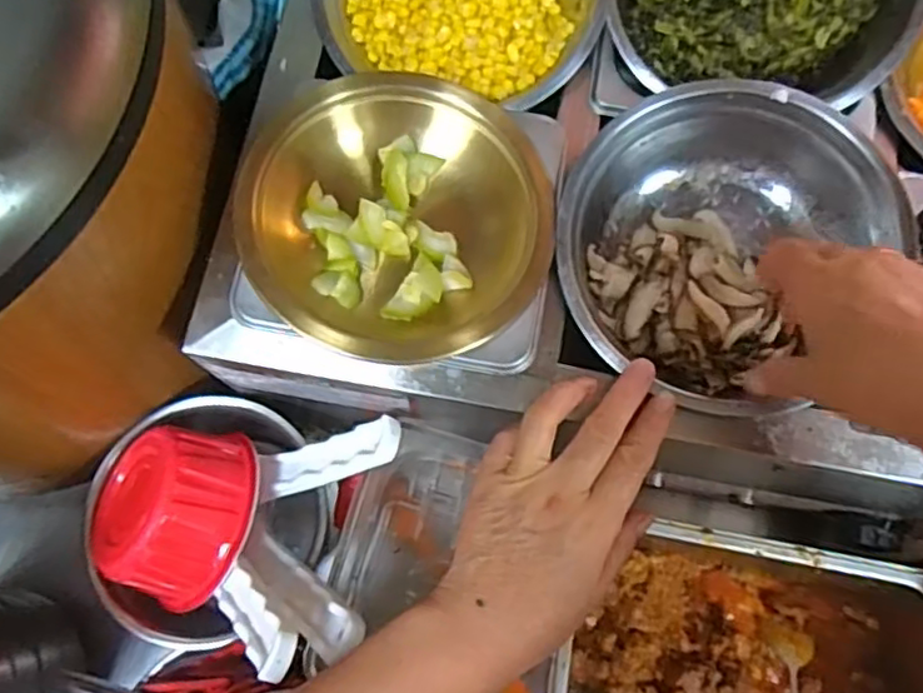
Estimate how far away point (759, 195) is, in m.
0.383
